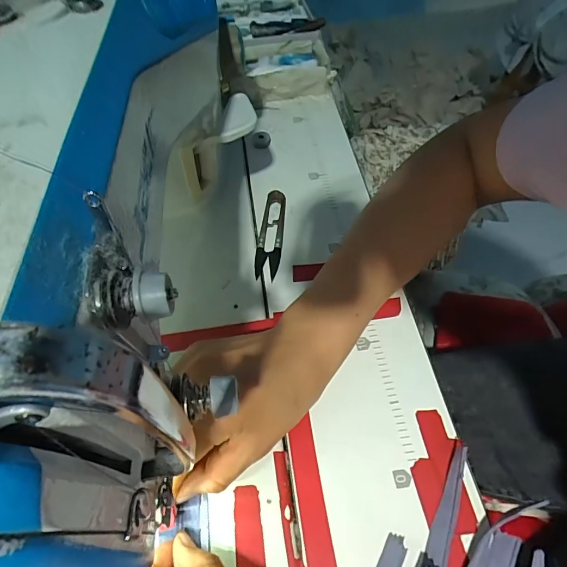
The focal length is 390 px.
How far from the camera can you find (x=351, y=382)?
291 millimetres

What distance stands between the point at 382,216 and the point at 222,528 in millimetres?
246

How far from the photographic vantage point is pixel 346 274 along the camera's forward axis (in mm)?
282

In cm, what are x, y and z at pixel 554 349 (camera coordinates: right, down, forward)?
(33.4, 8.1, 47.4)

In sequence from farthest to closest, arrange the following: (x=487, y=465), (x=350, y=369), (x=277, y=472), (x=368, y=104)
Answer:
1. (x=368, y=104)
2. (x=487, y=465)
3. (x=350, y=369)
4. (x=277, y=472)

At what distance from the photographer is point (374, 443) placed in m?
0.27

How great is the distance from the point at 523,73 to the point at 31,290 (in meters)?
1.85

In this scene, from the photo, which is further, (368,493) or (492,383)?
(492,383)

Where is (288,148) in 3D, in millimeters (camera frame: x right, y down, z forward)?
(5, -155, 441)

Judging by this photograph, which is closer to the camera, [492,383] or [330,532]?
[330,532]

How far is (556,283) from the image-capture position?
61.0cm

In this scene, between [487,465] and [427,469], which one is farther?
[487,465]

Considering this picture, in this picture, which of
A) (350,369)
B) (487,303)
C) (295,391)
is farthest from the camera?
(487,303)

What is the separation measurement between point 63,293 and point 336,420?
22.4 centimetres

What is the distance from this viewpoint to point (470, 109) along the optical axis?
1696 millimetres

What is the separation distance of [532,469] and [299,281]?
0.33 metres

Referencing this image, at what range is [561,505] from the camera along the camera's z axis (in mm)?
420

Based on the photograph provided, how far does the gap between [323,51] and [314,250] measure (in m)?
0.29

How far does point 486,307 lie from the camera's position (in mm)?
576

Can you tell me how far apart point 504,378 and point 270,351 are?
0.33 m

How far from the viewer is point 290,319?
0.900 ft

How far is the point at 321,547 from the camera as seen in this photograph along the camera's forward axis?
24.0 centimetres

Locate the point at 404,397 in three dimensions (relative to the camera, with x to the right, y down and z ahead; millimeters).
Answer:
(89, 84, 285)
